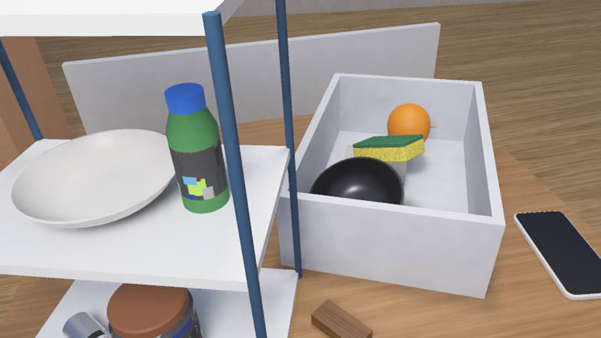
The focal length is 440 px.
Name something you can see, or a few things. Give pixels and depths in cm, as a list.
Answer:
- jar (152, 312): 42.1 cm
- bowl (92, 179): 43.1 cm
- phone (563, 253): 58.9 cm
- sponge (391, 147): 60.7 cm

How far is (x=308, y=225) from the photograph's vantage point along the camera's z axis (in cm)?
55.0

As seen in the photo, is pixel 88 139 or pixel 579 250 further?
pixel 579 250

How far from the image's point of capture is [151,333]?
409 mm

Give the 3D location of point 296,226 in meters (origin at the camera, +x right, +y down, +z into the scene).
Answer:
(-0.004, 0.069, 0.532)

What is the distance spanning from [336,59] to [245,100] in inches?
8.92

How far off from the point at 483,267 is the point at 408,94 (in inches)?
15.20

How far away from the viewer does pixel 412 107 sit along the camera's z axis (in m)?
0.719

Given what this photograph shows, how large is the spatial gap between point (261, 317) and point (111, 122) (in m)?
0.788

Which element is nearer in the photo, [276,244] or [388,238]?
[388,238]

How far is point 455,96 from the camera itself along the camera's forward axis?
2.593 feet

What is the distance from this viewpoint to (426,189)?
0.722 m

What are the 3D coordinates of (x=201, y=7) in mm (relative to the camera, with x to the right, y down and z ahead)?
(-49, -81, 222)

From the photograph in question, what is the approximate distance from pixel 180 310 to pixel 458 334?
12.21 inches

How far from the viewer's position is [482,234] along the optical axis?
19.30 inches

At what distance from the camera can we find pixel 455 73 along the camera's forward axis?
2595 mm

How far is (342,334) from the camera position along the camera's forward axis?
0.493 m

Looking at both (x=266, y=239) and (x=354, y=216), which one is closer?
(x=266, y=239)
